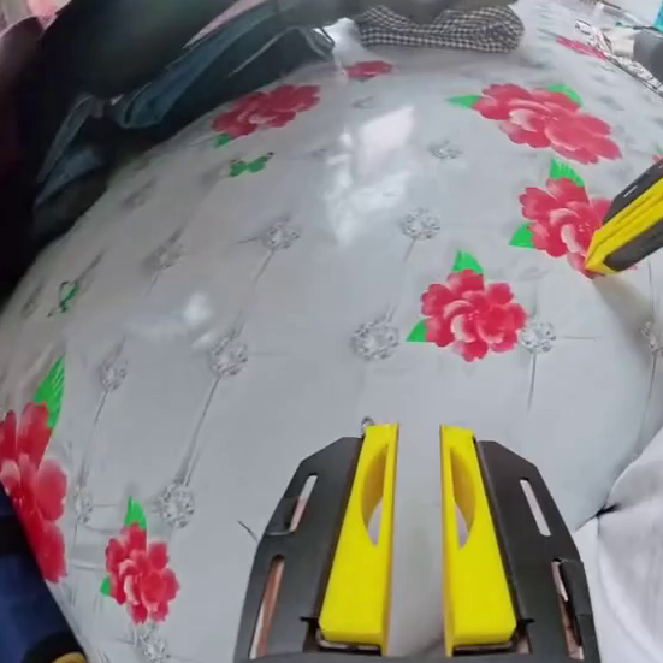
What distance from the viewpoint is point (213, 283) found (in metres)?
0.359

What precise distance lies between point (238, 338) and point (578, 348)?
0.313 metres

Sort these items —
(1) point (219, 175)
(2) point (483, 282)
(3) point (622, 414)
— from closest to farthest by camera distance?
(3) point (622, 414), (2) point (483, 282), (1) point (219, 175)

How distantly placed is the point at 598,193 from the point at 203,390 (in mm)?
508

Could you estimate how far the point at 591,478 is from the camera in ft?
0.654

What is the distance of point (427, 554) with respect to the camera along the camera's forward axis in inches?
8.03

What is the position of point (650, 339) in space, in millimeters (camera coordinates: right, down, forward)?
(307, -15, 238)

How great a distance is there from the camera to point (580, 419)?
222mm

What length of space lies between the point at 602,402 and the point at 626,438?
40 millimetres

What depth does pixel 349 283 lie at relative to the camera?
0.327 metres

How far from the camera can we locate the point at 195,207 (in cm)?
42.4

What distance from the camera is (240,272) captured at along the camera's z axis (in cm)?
35.8

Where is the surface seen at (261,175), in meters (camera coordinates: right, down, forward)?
(-0.095, -0.200, 0.427)

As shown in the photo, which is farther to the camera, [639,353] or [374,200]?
[374,200]

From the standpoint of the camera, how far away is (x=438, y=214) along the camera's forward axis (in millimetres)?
349

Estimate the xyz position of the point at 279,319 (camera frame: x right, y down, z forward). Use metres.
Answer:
(-0.048, -0.012, 0.323)

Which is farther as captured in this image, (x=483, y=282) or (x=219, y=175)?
(x=219, y=175)

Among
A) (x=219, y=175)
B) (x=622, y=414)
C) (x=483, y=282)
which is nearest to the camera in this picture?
(x=622, y=414)

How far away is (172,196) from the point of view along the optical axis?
448 mm

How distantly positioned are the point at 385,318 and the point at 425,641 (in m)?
0.279

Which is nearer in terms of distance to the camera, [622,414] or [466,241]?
[622,414]

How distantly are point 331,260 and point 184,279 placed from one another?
0.163 meters

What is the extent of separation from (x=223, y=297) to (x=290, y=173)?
7.12 inches
